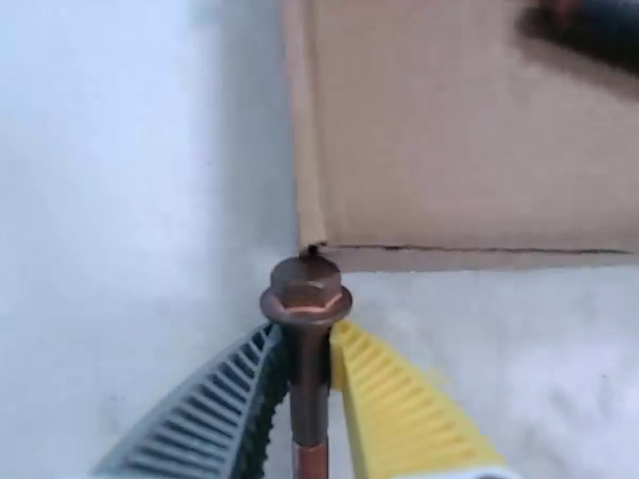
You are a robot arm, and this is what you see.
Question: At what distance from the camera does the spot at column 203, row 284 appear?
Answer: ~0.157m

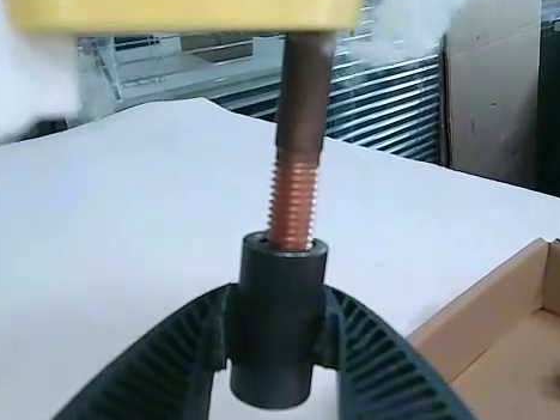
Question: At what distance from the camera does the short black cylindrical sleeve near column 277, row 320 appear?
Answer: ~0.119m

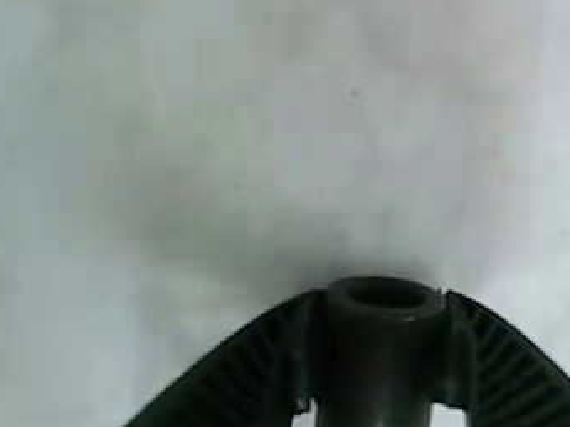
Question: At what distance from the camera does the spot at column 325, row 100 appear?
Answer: ~0.121m

